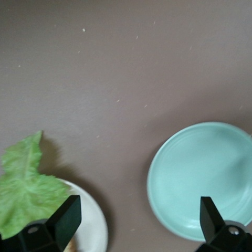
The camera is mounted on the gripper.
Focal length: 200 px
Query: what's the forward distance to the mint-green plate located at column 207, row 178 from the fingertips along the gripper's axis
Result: around 7.2 in
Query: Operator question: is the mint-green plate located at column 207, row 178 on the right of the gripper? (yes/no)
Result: yes
